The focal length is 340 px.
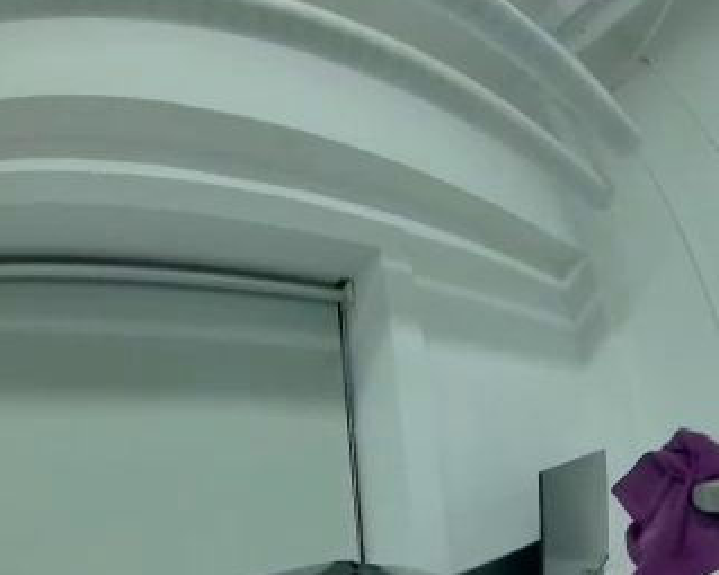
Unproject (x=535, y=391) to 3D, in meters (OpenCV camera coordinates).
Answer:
(0.578, 0.309, 1.001)

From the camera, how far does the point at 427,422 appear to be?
28.46 inches

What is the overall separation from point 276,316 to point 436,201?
59.7 centimetres

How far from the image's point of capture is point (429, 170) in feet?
3.306

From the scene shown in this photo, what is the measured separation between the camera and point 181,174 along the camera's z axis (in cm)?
76.3

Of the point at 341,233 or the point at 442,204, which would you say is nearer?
the point at 341,233

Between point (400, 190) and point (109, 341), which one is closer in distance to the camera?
point (109, 341)

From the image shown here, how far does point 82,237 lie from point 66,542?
66.2 centimetres

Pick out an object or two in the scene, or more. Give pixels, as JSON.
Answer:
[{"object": "cloth", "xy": [675, 519]}]

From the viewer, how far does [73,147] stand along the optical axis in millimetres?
664

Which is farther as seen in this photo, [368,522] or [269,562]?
[368,522]

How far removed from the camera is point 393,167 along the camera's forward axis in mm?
955

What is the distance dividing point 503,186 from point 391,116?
0.475 metres

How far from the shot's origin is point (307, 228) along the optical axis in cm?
82.7

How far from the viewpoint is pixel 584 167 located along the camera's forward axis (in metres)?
0.988

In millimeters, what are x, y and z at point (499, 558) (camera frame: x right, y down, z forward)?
(326, 578, 561)

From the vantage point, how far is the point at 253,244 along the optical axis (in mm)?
826

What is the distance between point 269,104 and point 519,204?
89.7 cm
